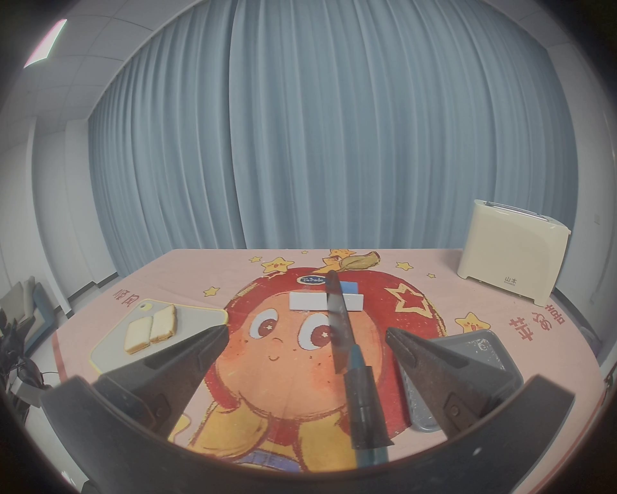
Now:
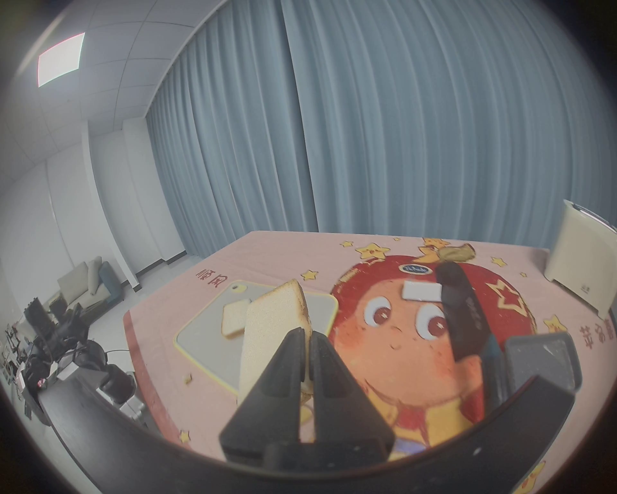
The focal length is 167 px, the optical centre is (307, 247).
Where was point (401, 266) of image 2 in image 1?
[299, 278]
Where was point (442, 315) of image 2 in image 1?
[327, 324]
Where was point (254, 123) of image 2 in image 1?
[187, 137]
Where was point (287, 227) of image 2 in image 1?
[216, 244]
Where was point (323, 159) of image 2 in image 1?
[249, 176]
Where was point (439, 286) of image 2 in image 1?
[325, 294]
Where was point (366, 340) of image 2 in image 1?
[246, 352]
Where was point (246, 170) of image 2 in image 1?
[177, 185]
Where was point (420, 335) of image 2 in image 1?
[301, 346]
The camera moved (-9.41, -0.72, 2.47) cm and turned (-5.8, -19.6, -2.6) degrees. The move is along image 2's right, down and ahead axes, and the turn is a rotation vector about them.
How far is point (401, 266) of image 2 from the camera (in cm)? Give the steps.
Match in image 1: (299, 278)
Lens distortion: too large to triangulate
Depth by eye ≈ 32.3 cm
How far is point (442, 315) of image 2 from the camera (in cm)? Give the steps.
Match in image 1: (327, 324)
Lens distortion: too large to triangulate
Depth by eye ≈ 19.5 cm
